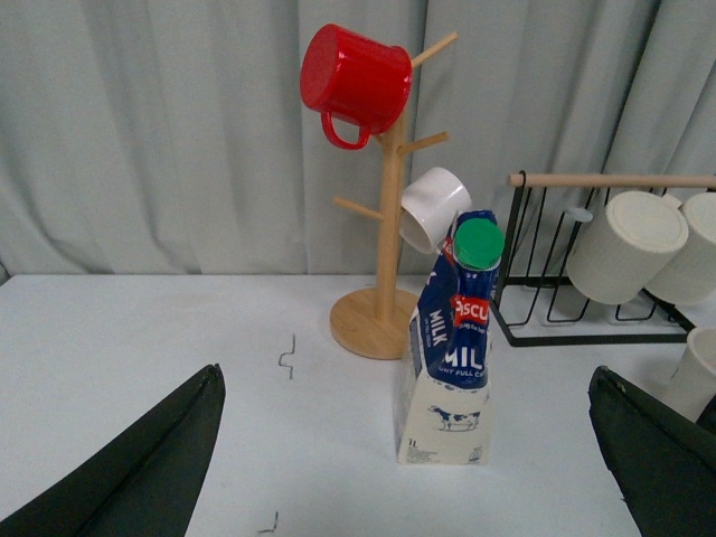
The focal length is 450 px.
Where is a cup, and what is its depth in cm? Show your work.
Position in the image: (356, 78)
Endpoints: (333, 143), (369, 39)
Apparent size = √((369 − 333)² + (143 − 39)²) = 110 px
Real size ≈ 8.1 cm
Distance from the camera = focal length × real size ÷ apparent size = 450 × 8.1 ÷ 110 = 33.1 cm
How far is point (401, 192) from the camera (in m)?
0.43
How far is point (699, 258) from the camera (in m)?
0.43
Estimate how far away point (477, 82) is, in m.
0.45
